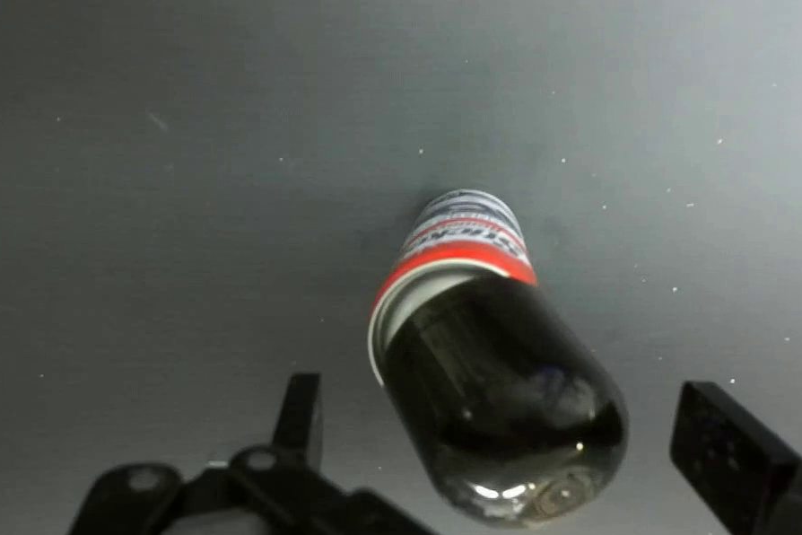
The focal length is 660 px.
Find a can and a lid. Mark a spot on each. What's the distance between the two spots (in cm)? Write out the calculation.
Can: at (462, 238), depth ~ 20.4 cm
Lid: at (509, 386), depth ~ 14.4 cm
Offset across the image ~ 4.1 cm
Depth offset = 20.4 - 14.4 = 6.0 cm
Distance = sqrt(offset across the image**2 + depth offset**2) = sqrt(4.1**2 + 6.0**2) = 7.3 cm
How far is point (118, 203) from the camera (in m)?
0.341
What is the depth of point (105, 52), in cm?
31.7
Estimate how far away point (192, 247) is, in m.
0.343
